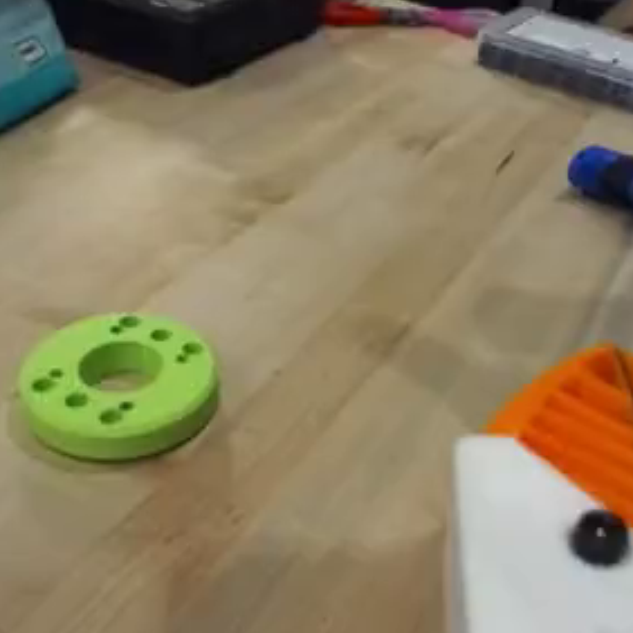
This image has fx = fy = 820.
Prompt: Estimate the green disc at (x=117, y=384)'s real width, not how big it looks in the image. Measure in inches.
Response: 3.4 inches

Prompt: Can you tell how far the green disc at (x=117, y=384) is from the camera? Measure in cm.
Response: 40.2 centimeters

